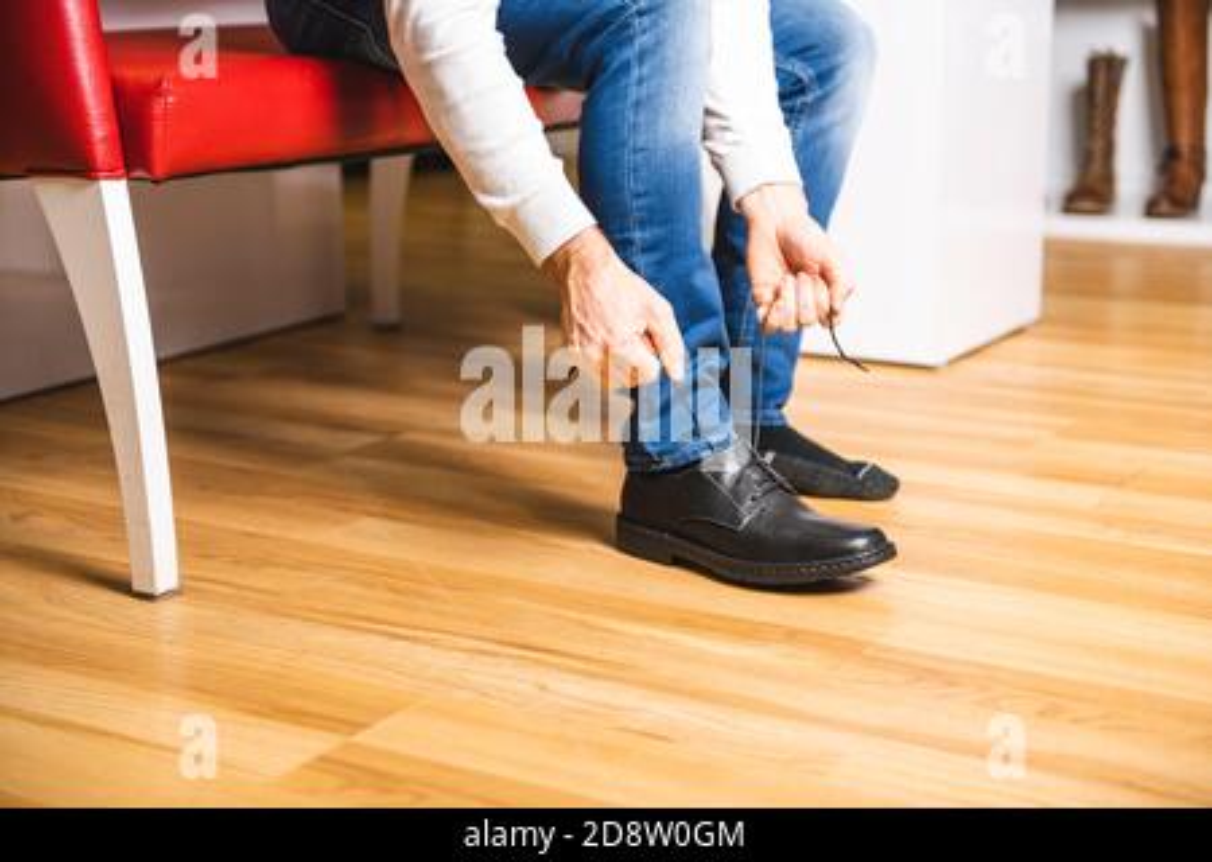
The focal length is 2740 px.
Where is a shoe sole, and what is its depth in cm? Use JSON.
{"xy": [742, 569], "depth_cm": 261.7}
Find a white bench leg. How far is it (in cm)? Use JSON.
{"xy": [122, 362], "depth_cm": 254.4}
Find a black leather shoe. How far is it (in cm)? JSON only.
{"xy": [742, 526], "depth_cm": 261.5}
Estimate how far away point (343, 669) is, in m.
2.422
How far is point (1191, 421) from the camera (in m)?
3.264
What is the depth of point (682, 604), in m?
2.581
